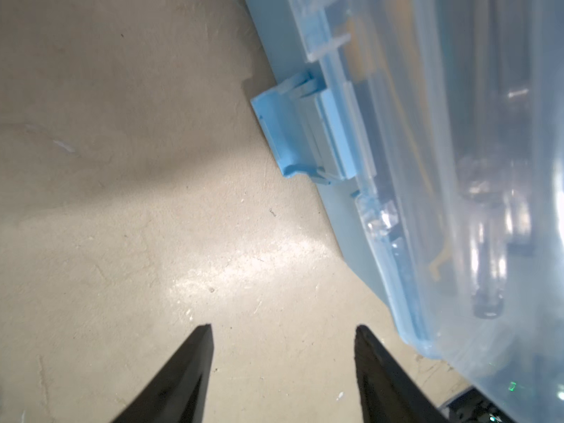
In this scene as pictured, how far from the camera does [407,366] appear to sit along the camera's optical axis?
27.0cm

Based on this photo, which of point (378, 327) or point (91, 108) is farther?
point (378, 327)

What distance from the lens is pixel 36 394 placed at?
0.497 feet

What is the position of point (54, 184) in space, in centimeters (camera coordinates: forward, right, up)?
(12.3, -11.8, 1.3)

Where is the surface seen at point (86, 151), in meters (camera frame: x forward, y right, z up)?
(0.123, -0.102, 0.029)

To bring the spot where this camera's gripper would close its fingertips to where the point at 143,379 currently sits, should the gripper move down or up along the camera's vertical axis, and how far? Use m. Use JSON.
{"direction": "down", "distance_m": 0.063}

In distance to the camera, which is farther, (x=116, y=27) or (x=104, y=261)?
(x=104, y=261)

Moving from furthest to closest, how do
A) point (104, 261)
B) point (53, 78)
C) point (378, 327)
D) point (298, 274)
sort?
point (378, 327), point (298, 274), point (104, 261), point (53, 78)

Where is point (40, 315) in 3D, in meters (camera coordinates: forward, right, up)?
(0.139, -0.140, -0.056)

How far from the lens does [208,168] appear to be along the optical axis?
0.143 m

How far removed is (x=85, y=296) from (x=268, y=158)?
0.135 m

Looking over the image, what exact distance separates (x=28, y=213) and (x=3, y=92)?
0.054 metres

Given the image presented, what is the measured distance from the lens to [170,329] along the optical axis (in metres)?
0.166

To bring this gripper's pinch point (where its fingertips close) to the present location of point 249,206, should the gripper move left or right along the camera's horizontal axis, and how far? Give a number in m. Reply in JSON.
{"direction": "left", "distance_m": 0.021}

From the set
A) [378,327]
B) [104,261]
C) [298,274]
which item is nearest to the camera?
[104,261]

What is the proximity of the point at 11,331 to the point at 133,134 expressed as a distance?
5.03 inches

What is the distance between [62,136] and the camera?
118 millimetres

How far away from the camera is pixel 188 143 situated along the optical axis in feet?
0.446

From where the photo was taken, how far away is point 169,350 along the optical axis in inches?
6.72

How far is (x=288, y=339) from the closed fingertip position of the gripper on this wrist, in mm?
119

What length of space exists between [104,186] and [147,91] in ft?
0.176

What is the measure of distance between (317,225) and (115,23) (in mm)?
157

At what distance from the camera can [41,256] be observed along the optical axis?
13.0 cm

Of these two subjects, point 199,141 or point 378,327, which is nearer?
point 199,141

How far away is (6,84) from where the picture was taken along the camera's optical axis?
4.19 inches

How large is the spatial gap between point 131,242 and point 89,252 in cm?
2.2

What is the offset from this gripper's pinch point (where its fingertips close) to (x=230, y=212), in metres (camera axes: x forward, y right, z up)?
(0.060, -0.033, 0.048)
